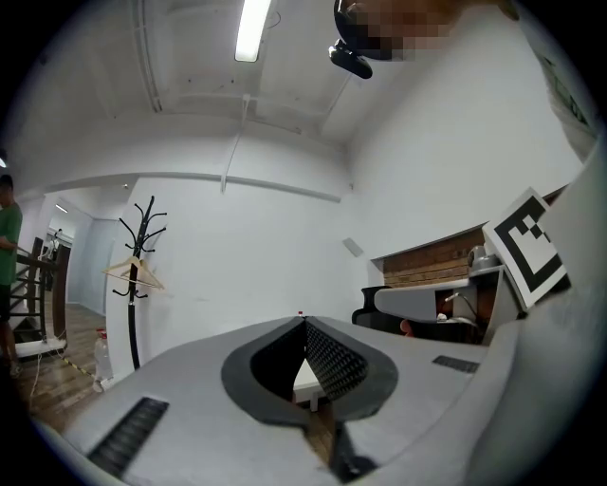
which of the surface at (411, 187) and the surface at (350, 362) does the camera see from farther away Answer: the surface at (411, 187)
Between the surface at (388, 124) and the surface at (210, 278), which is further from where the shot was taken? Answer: the surface at (388, 124)
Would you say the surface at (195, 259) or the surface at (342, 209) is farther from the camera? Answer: the surface at (342, 209)
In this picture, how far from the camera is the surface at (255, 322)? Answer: 102.4 cm
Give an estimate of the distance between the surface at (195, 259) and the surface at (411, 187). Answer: 190.3 cm
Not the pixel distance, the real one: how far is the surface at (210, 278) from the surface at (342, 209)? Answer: 151.6 cm
